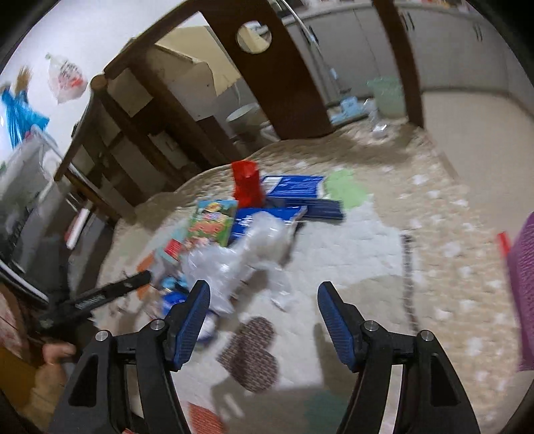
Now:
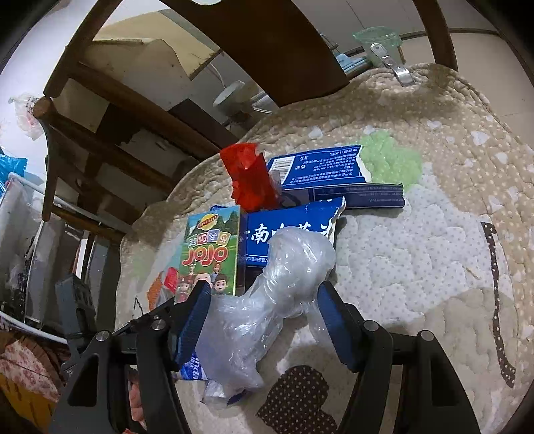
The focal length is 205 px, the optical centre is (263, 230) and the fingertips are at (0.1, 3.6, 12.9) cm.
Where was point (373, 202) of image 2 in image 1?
[324, 212]
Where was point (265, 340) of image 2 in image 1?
[237, 280]
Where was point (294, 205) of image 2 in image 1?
[273, 207]
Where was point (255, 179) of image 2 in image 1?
[251, 186]
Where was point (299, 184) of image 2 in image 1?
[278, 195]
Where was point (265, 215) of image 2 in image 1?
[252, 210]
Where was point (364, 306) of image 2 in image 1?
[307, 277]
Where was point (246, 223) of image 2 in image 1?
[238, 214]
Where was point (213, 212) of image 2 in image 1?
[218, 202]
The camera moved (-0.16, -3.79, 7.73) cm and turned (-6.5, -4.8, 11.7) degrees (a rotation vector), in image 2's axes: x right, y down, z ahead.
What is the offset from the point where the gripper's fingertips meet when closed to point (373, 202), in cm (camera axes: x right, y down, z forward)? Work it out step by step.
In image 1: (324, 212)
Lens distortion: too large to triangulate
Depth by eye ≈ 13.1 cm
Right of the camera ≈ 7.9 cm
Down from the camera ≈ -2.0 cm
From the fingertips = (right, down, depth) - fingertips = (7.9, -2.0, 13.1) - (0.1, 3.6, 12.9) = (7.8, -5.6, 0.2) cm
If I closed now, would that point be between the fingertips? no
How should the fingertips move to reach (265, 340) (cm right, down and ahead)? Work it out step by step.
In image 1: (237, 280)
Lens distortion: too large to triangulate
Depth by eye ≈ 11.1 cm
Right of the camera ≈ 0.1 cm
Down from the camera ≈ 6.6 cm
From the fingertips = (right, down, depth) - fingertips = (0.1, 6.6, 11.1) - (0.1, 3.6, 12.9) = (0.0, 3.0, -1.8) cm
If I closed now, would that point be between the fingertips? no
